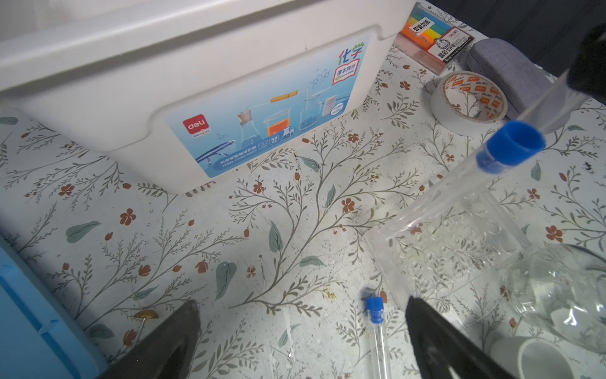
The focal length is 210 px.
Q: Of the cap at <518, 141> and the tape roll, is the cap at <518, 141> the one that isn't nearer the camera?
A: no
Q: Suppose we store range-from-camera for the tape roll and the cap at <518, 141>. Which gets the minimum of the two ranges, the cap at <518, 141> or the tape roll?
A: the cap
